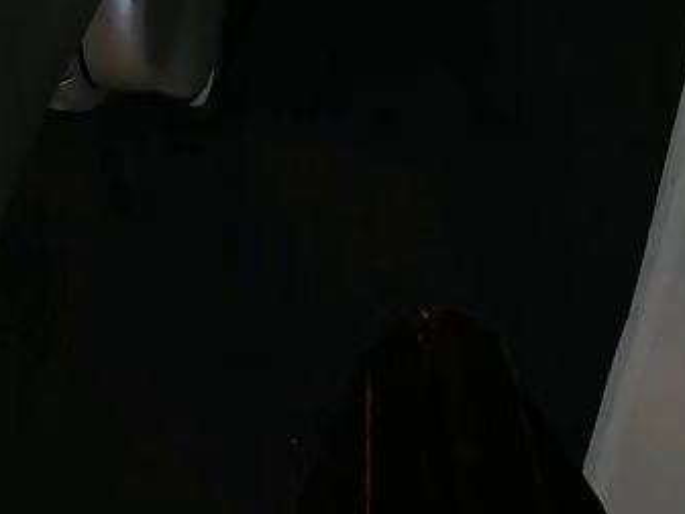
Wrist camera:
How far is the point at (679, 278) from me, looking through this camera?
About 0.636 meters from the camera.
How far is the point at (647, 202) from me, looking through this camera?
About 0.604 meters from the camera.
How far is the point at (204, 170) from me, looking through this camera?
About 0.585 meters from the camera.
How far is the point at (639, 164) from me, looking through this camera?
About 0.592 meters from the camera.
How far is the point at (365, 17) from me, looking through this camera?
About 0.554 meters from the camera.
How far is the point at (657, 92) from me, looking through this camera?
About 0.575 meters from the camera.
